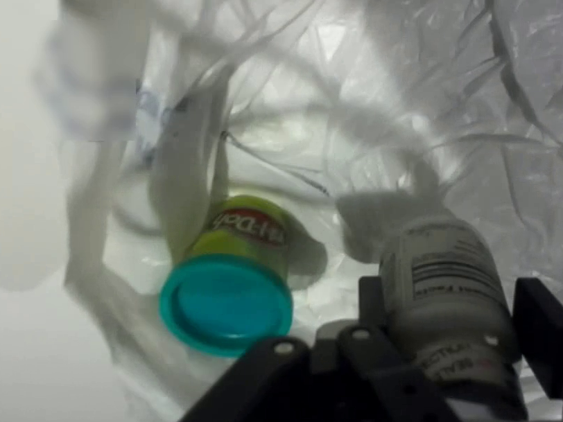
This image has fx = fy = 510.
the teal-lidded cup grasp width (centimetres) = 4.5
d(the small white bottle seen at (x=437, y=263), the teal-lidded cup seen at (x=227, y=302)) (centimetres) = 8.1
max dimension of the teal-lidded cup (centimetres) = 6.5
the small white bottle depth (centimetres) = 15.0
